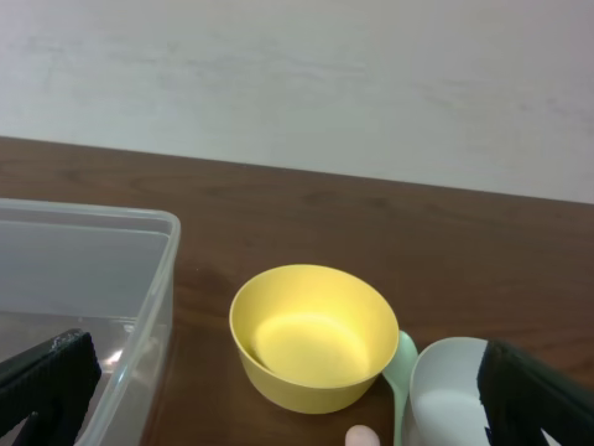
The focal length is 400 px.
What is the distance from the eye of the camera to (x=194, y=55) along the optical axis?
0.530m

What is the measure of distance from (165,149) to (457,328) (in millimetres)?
468

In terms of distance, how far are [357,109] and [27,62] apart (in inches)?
18.42

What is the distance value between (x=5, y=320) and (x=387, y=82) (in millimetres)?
494

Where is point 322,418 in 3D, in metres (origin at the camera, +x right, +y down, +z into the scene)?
(0.017, 0.130, 0.268)

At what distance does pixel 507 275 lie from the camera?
43.1 cm

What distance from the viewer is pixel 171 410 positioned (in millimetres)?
260

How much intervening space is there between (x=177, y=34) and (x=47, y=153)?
0.869ft

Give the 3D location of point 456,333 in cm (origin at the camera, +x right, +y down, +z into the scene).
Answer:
(13.6, 9.5, 35.0)

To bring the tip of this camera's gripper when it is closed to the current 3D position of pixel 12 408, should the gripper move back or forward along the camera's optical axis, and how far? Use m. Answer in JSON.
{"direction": "back", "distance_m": 0.028}

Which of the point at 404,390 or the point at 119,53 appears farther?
the point at 119,53

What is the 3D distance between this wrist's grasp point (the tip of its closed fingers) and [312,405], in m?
0.174

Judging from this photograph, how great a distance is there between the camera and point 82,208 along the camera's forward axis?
0.256 metres

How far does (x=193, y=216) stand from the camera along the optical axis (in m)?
0.470

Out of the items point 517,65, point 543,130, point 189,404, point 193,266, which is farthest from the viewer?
point 543,130

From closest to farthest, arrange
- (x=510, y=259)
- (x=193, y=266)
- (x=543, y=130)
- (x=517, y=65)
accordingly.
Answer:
(x=193, y=266) → (x=510, y=259) → (x=517, y=65) → (x=543, y=130)

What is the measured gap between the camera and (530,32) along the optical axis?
498 millimetres

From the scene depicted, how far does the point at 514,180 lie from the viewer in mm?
598

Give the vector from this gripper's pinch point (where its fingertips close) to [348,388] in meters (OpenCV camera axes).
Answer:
(0.034, 0.063, 0.143)

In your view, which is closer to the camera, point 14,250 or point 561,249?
point 14,250

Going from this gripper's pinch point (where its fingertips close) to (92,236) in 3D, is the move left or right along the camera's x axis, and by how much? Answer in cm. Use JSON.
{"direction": "left", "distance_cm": 13.3}

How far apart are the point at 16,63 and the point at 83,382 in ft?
2.080

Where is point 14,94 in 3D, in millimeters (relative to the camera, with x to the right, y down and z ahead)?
(-418, -190, 573)

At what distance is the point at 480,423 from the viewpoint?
0.271 metres

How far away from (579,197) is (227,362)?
581mm

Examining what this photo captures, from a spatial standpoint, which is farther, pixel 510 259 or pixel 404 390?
pixel 510 259

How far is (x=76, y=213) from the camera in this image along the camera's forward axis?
0.833 ft
